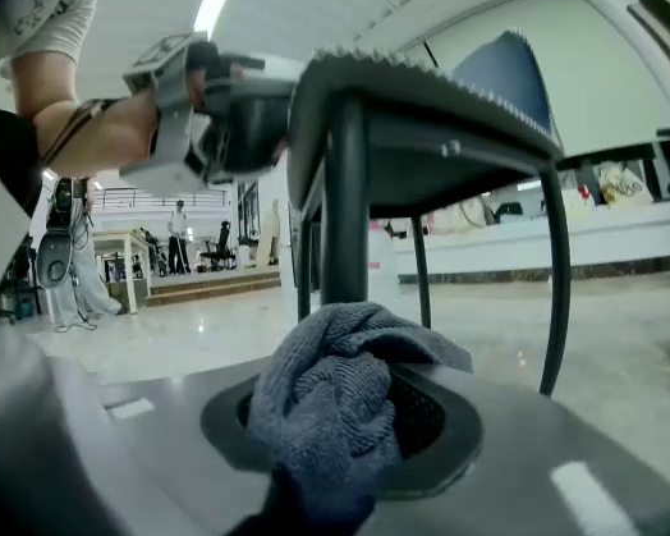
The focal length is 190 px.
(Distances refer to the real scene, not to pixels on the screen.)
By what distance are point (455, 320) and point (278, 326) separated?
2.529 feet

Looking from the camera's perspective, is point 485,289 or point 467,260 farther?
point 467,260

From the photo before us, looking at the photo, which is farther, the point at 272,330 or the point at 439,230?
the point at 439,230

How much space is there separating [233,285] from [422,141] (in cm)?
261.9

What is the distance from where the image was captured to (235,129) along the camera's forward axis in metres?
0.13

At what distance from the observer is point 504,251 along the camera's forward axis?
96.8 centimetres

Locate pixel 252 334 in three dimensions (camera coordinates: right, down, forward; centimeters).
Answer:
(-36.4, 29.3, 80.6)

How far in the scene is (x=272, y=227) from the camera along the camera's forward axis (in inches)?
139.75

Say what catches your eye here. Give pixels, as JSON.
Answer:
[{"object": "bunched grey terry cloth", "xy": [326, 398]}]

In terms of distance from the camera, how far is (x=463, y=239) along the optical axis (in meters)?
1.17

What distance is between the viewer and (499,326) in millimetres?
491

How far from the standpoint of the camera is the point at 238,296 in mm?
2105

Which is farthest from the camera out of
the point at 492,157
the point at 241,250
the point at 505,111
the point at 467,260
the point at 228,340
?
the point at 241,250

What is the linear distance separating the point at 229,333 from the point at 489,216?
1806mm

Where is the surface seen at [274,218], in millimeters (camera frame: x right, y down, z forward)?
(-1175, -948, 3582)

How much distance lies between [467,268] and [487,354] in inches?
39.58

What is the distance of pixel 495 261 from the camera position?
40.22 inches

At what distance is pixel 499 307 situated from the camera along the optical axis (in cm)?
64.6
